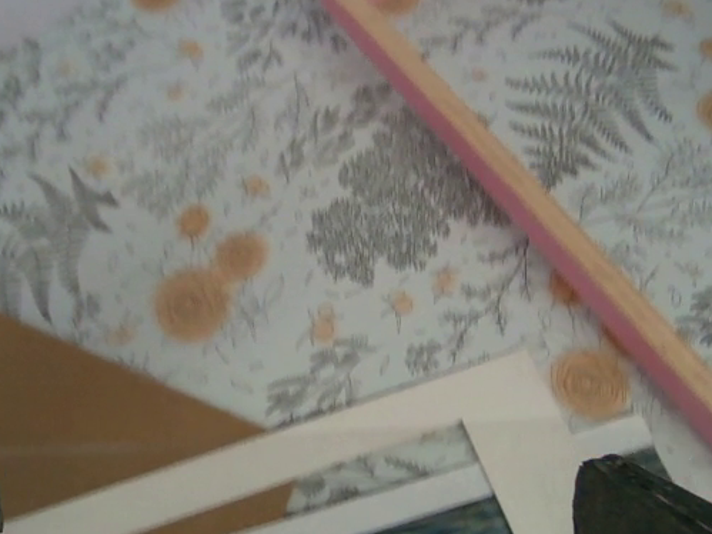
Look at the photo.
camera to the surface at (644,109) distance pls
Report lengths in inches. Reply in plain English.
Relative to the camera, the surface at (644,109) sits at a depth of 17 inches.

How far does the surface at (206,100) sit from the surface at (314,169) (inches)? Reply in plain English.
The 3D distance between the surface at (314,169) and the surface at (206,100) comes to 4 inches.

In terms of distance from the camera, by what margin does the surface at (621,150) exceed the surface at (502,460) (inches)? Reply in plain English.
The depth of the surface at (621,150) exceeds that of the surface at (502,460) by 4 inches.

which is deeper the surface at (591,89) or the surface at (672,384)
Reply in plain English.
Of the pair the surface at (591,89) and the surface at (672,384), the one farther out is the surface at (591,89).

Estimate the distance from the camera to the surface at (206,100). Report lengths in inches. Reply in plain English.
The range from the camera to the surface at (206,100) is 16 inches.

The surface at (314,169): less than 9 inches from camera?
No.

Measure how far the surface at (502,460) and the surface at (591,89) are from each other. Report lengths in inches. Reply in plain English.
The surface at (502,460) and the surface at (591,89) are 10 inches apart.

